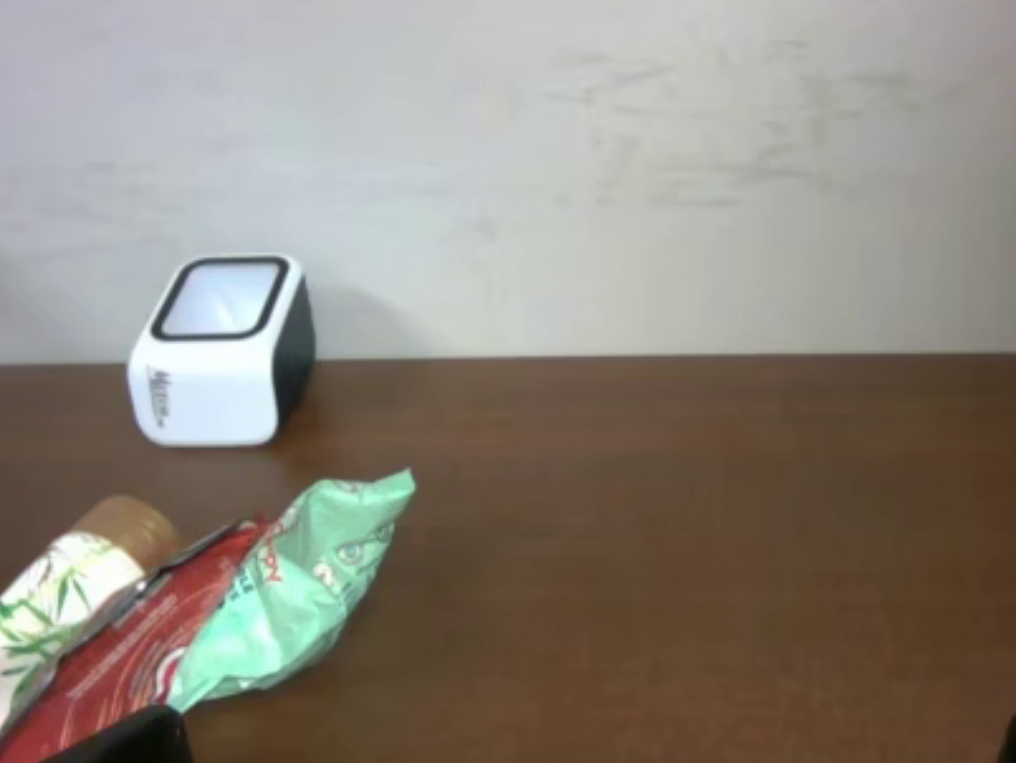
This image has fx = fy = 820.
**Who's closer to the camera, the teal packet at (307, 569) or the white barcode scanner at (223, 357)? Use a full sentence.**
Between the teal packet at (307, 569) and the white barcode scanner at (223, 357), the one more in the foreground is the teal packet.

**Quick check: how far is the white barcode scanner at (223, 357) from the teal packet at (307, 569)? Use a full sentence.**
The actual distance between the white barcode scanner at (223, 357) and the teal packet at (307, 569) is close to 22.1cm.

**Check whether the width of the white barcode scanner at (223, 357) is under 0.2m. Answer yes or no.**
Yes

